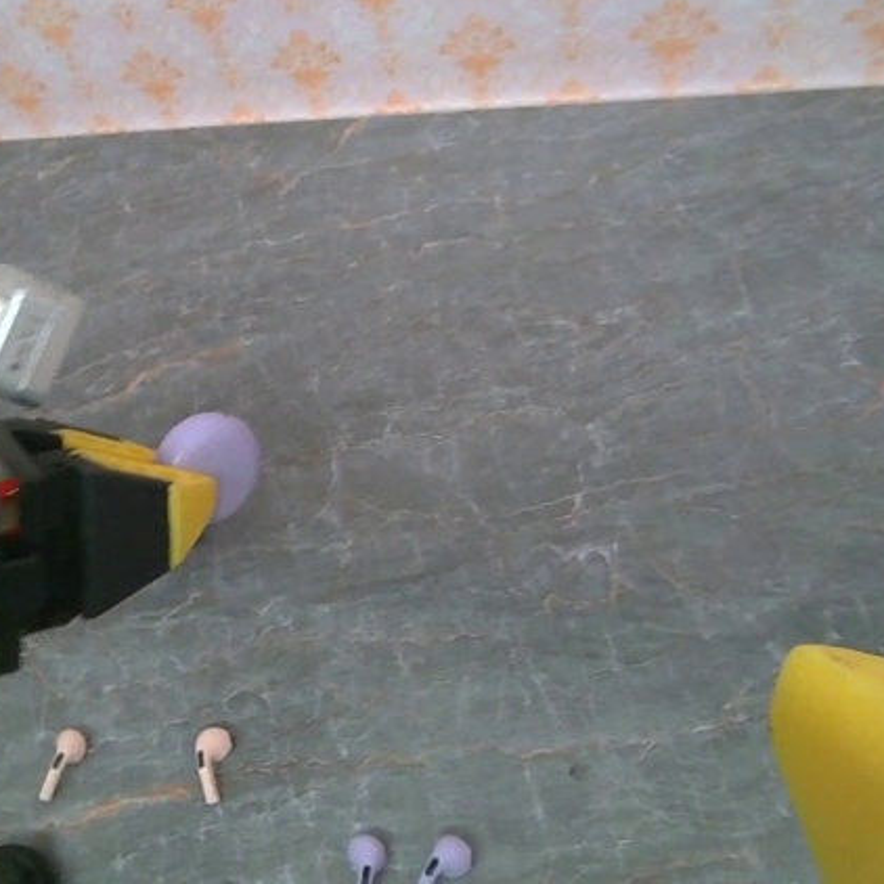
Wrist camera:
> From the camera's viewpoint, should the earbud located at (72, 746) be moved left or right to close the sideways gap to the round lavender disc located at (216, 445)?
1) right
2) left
1) right
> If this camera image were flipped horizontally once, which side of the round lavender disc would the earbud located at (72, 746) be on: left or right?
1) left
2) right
2) right
